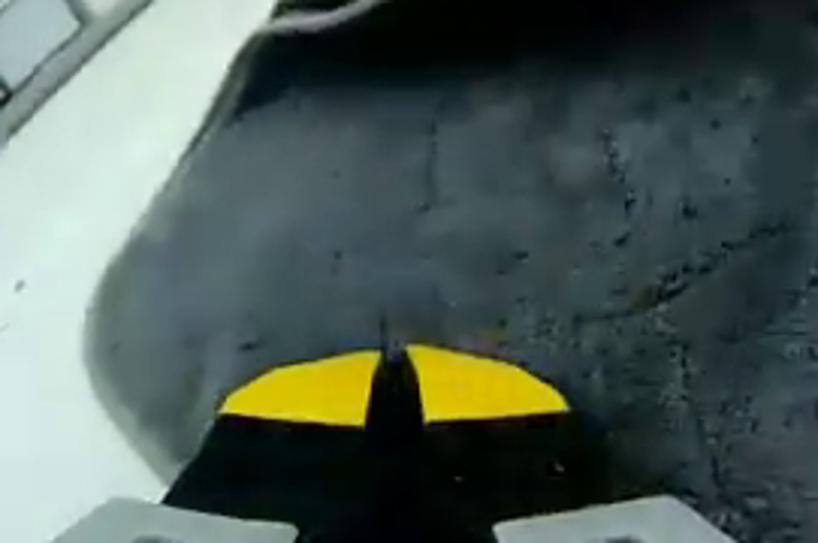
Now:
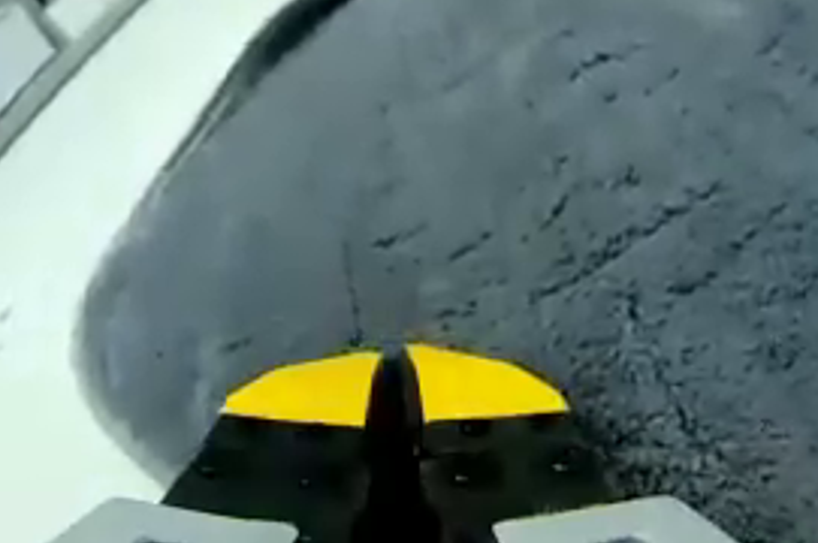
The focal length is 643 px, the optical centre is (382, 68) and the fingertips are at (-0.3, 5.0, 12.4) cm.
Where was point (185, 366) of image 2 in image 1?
[193, 358]
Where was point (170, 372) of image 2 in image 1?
[180, 361]
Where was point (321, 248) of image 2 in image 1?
[344, 246]
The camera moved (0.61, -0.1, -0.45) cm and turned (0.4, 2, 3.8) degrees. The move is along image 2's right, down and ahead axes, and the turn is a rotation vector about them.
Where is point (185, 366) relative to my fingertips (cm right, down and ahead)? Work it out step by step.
Same point in image 1: (193, 358)
Lens distortion: too large to triangulate
Estimated depth ≈ 15.2 cm
Right of the camera ≈ -5.2 cm
Down from the camera ≈ 7.9 cm
Offset = (right, down, depth) - fingertips = (-5.2, 7.9, 15.2) - (-0.3, 5.0, 12.4) = (-4.9, 2.9, 2.8) cm
If I closed now, would that point be between the fingertips? no
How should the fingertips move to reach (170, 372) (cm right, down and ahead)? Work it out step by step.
Same point in image 1: (180, 361)
Lens distortion: too large to triangulate
Estimated depth ≈ 15.4 cm
Right of the camera ≈ -5.8 cm
Down from the camera ≈ 8.3 cm
Offset = (right, down, depth) - fingertips = (-5.8, 8.3, 15.4) - (-0.3, 5.0, 12.4) = (-5.5, 3.3, 3.0) cm
If I closed now, would that point be between the fingertips? no
